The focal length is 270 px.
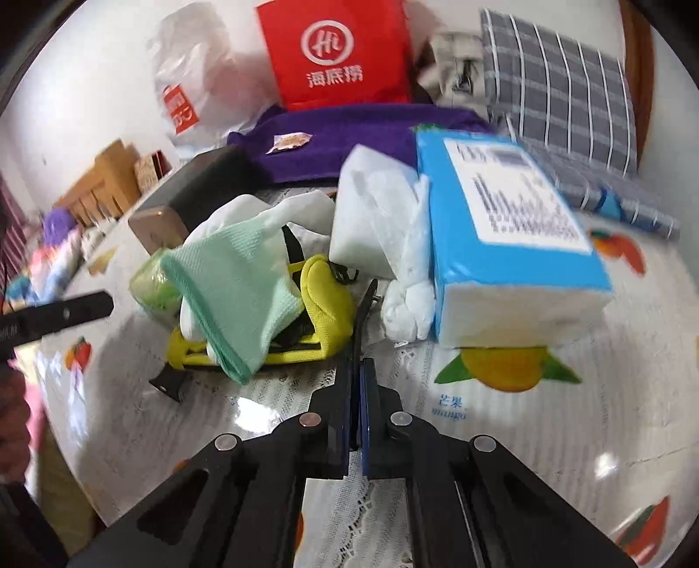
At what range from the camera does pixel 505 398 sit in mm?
112

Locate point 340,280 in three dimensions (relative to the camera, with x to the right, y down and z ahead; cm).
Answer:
(-0.8, -0.9, 15.5)

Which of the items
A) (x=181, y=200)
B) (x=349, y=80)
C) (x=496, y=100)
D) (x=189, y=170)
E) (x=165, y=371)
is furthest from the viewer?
(x=349, y=80)

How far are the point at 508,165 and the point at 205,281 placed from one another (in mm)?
183

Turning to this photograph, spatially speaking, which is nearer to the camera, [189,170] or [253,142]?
[189,170]

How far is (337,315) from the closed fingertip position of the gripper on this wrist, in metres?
0.029

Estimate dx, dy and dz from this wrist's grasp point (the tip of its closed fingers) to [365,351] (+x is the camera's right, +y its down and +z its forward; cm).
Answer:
(0.4, -0.8, 1.0)

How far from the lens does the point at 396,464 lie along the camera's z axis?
2.36 inches

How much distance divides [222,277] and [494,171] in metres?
0.158

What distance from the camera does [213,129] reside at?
36.7cm

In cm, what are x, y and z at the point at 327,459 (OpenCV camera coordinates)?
(-0.7, 4.3, 6.1)

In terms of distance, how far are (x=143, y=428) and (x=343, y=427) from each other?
15.3 centimetres

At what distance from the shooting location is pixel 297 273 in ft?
0.491

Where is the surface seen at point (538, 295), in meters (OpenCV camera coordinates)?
(0.073, -0.001, 0.089)

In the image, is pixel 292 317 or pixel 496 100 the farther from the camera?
pixel 496 100

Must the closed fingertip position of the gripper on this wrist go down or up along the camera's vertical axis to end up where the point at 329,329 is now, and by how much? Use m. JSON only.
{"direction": "up", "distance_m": 0.021}

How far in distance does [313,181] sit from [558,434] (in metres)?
0.292

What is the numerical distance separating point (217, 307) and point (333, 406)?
0.215ft

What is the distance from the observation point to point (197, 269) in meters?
0.105

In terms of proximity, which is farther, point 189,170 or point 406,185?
point 189,170

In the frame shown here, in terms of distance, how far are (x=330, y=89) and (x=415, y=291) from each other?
16.10 inches

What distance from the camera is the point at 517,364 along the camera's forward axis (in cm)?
12.1

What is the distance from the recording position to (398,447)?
67mm

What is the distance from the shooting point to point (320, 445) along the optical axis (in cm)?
6.8

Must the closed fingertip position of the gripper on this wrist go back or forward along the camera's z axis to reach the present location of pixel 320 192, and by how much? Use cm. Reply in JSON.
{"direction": "forward", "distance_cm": 3.6}

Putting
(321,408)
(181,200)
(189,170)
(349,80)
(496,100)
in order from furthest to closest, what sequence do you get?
1. (349,80)
2. (496,100)
3. (189,170)
4. (181,200)
5. (321,408)

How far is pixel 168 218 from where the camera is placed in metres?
0.168
